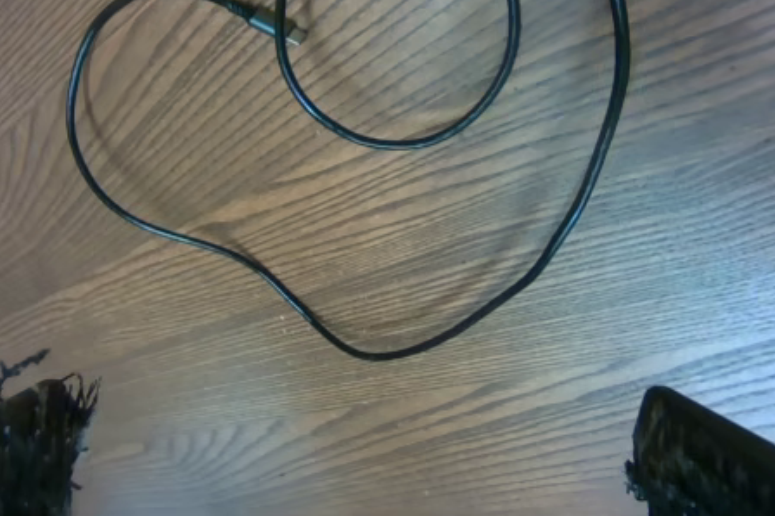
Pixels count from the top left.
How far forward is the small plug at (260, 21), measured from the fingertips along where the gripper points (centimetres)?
About 23.0 centimetres
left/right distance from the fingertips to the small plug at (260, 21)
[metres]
Left 0.056 metres
